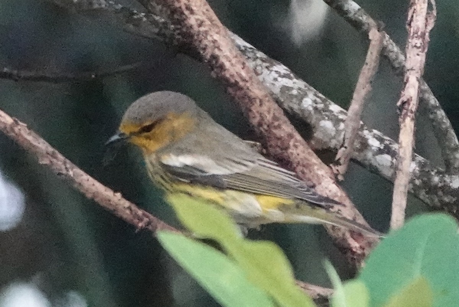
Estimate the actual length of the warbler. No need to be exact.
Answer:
Approximately 5 inches
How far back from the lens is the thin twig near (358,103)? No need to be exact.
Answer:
Approximately 11 inches
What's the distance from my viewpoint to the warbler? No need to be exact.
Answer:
Approximately 12 inches
